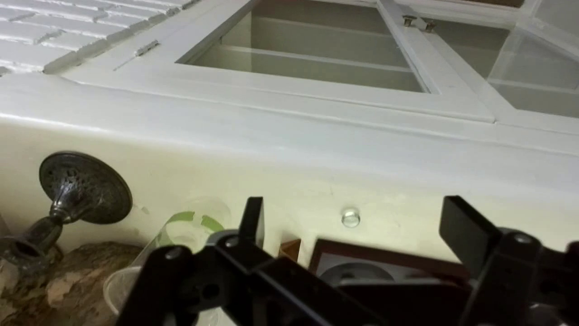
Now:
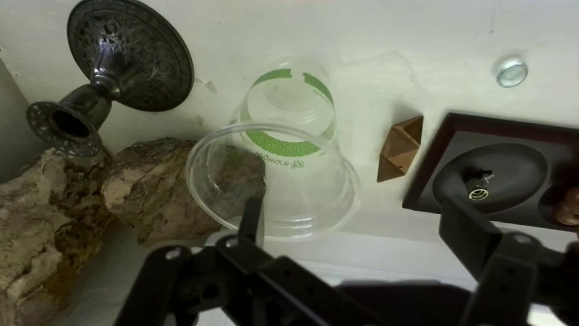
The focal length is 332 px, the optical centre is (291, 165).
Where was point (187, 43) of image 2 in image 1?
[128, 183]
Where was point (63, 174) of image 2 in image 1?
[17, 273]
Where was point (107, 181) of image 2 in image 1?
[51, 282]
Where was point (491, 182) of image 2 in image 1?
hidden
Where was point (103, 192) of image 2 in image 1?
[47, 290]
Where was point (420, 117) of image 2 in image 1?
[299, 239]
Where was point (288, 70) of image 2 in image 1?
[193, 213]
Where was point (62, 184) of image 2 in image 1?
[14, 281]
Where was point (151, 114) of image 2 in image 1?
[98, 225]
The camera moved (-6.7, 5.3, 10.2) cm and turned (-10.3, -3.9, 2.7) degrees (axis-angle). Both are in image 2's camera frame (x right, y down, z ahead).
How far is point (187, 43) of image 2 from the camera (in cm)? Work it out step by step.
Same point in image 1: (128, 183)
Lens distortion: small
Corrected for the turn = (128, 183) rotated by (10.3, 3.9, -2.7) degrees = (154, 130)
Shift in y = 130 - 43 = 87 px
Pixels from centre = 130 - 165 = -35 px
Depth = (focal length * move down - pixels from centre * move ahead) / shift = (332 * 5.3 - (-35) * 10.2) / 87 = (1759.6 - (-357)) / 87 = 2116.6 / 87 = 24.3 cm
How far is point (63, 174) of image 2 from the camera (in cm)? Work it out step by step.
Same point in image 1: (17, 273)
Lens distortion: small
Corrected for the turn = (17, 273) rotated by (10.3, 3.9, -2.7) degrees = (67, 217)
Shift in y = 217 - 174 = 43 px
Pixels from centre = 217 - 165 = 52 px
Depth = (focal length * move down - pixels from centre * move ahead) / shift = (332 * 5.3 - 52 * 10.2) / 43 = (1759.6 - 530.4) / 43 = 1229.2 / 43 = 28.6 cm
